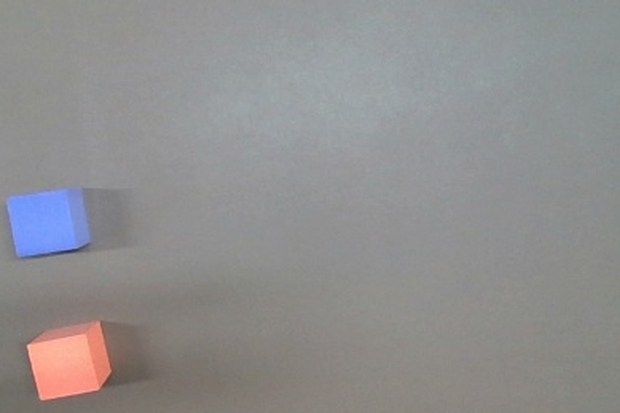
[request] Is the blue block at (48,219)'s pixel x-coordinate less than half the image width?
[reply] yes
[request] To blur out the blue block at (48,219) for privacy, which half of the image should I blur, left or right?
[reply] left
